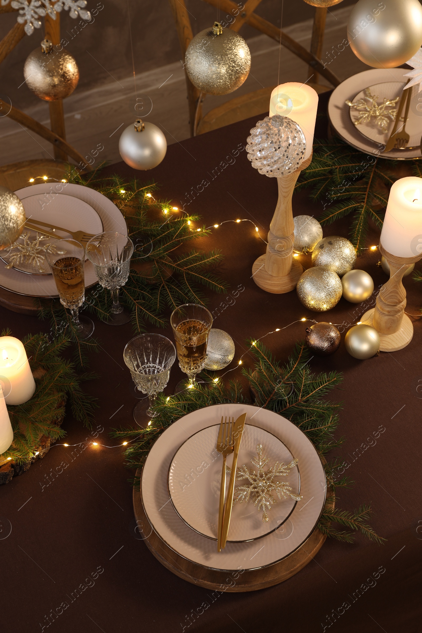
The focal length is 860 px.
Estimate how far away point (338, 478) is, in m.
1.279
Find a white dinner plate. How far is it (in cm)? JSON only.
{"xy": [243, 549], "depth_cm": 117.7}
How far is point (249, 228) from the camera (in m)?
1.621
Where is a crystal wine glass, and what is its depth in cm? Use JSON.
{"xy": [70, 280], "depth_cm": 135.1}
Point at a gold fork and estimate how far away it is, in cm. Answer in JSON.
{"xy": [224, 451], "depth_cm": 125.6}
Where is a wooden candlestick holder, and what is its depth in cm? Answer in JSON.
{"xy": [281, 242], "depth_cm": 146.5}
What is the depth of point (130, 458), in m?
1.298
